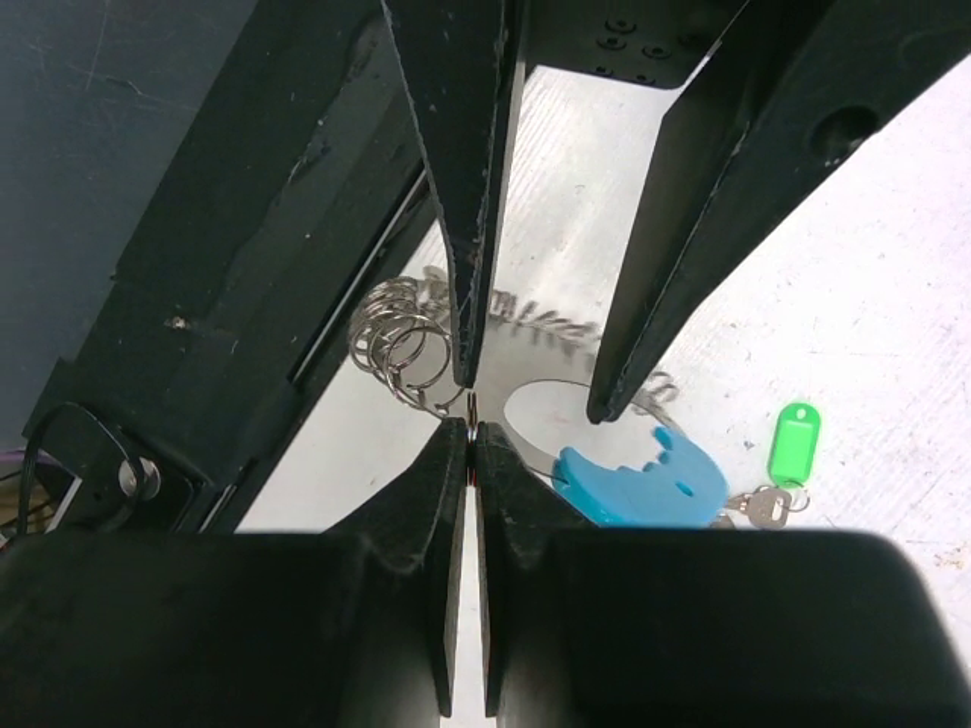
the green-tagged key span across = 22 mm
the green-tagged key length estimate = 48 mm
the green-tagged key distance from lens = 332 mm
